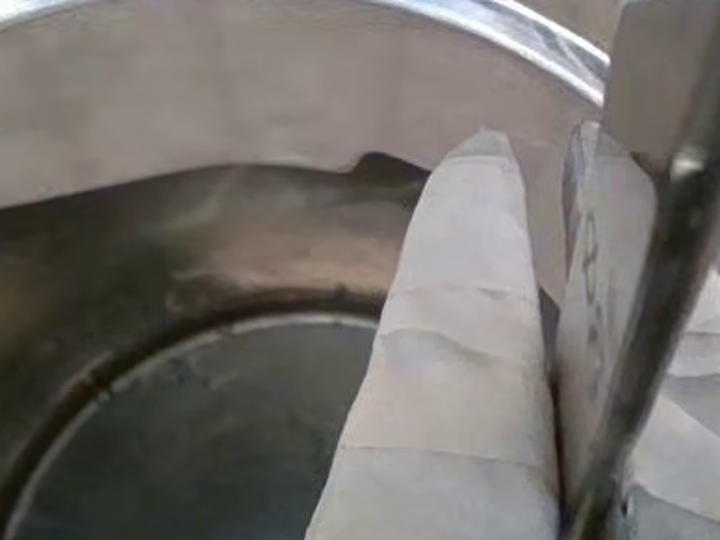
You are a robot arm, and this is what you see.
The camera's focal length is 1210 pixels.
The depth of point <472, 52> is 9.3 inches.
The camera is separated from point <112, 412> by 8.7 inches.
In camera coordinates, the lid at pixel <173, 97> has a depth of 9.2 inches.
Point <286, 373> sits 8.6 inches from the camera.
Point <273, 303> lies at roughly 8.8 inches from the camera.
